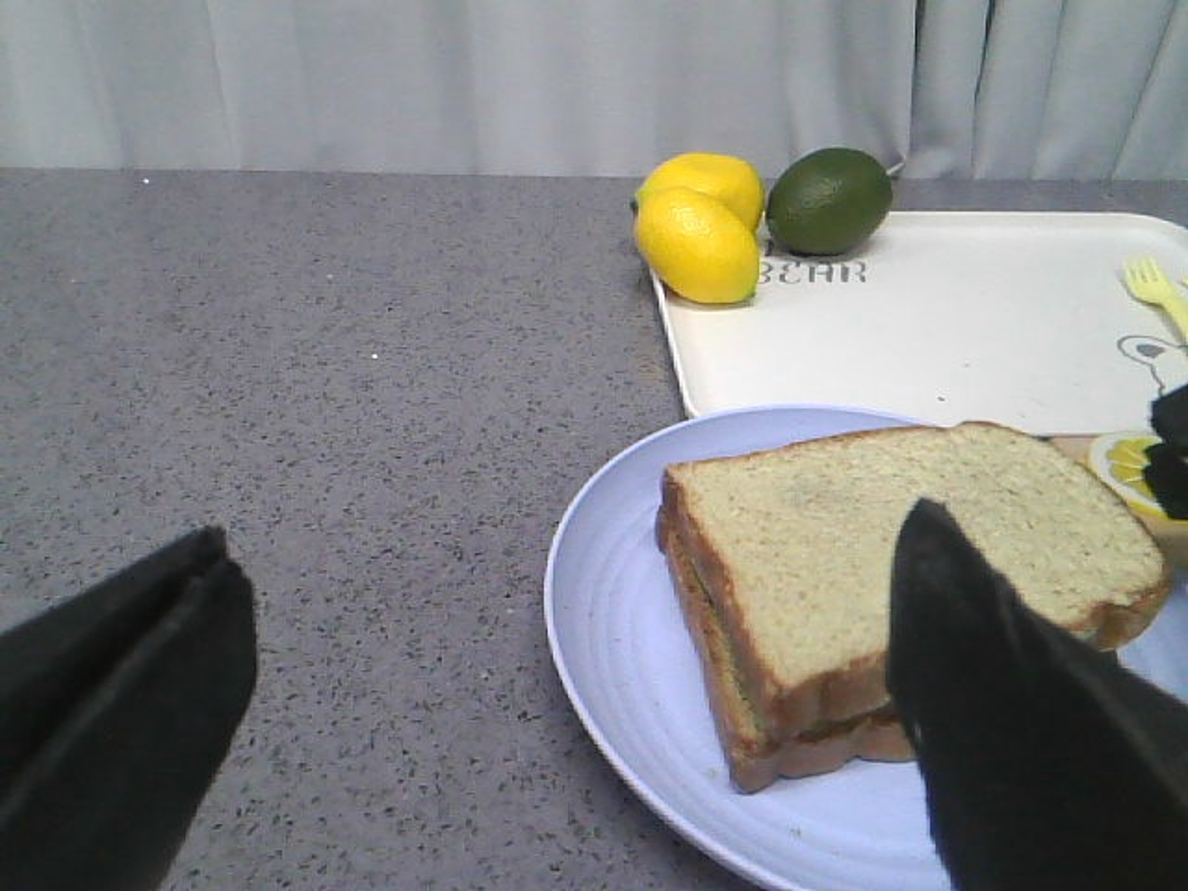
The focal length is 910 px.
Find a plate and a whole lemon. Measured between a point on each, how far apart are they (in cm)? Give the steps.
Plate: at (847, 830), depth ≈ 26.8 cm
Whole lemon: at (702, 251), depth ≈ 51.2 cm
Difference across the image ≈ 21.1 cm
Depth difference = 51.2 - 26.8 = 24.4 cm
Distance = √(difference across the image² + depth difference²) = √(21.1² + 24.4²) = 32.3 cm
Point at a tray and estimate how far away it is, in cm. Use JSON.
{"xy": [962, 316], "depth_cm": 53.8}
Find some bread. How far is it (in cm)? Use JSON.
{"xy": [786, 529], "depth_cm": 30.9}
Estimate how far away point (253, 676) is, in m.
0.099
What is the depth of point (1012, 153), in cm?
73.2
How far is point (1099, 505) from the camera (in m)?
0.306
